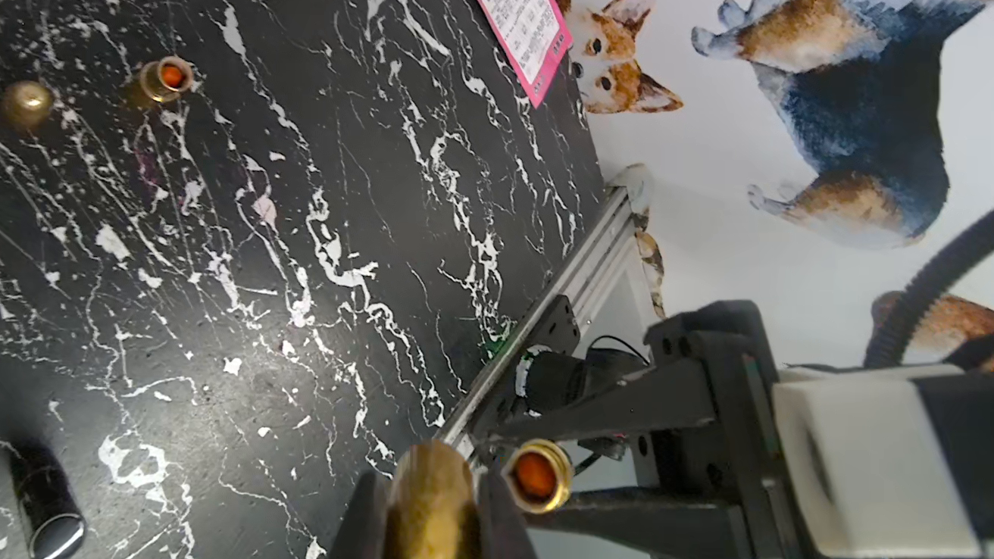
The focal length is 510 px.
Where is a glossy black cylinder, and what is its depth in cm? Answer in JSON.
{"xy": [45, 504], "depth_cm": 21.6}
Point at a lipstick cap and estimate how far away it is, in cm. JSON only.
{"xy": [432, 547], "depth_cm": 7.7}
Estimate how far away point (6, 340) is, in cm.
25.3
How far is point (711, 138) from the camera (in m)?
0.606
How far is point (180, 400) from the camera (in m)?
0.310
